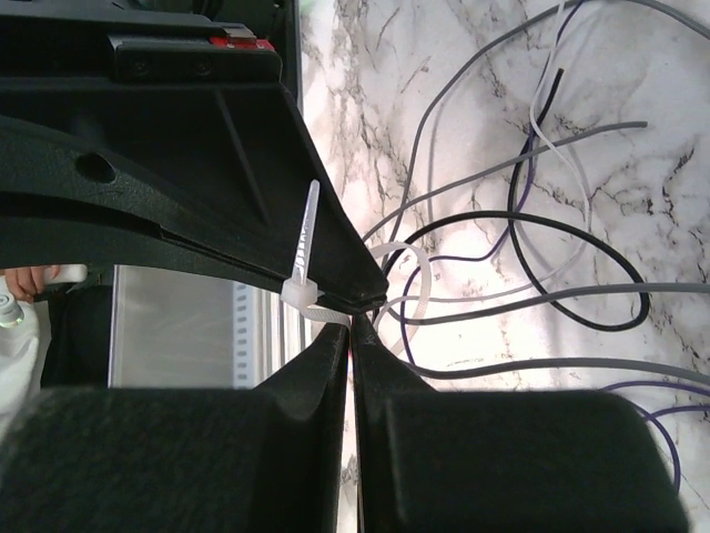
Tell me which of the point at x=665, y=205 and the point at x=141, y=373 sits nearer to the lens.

point at x=665, y=205

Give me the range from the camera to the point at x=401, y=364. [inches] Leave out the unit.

3.8

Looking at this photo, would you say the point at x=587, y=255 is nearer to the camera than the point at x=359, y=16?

Yep

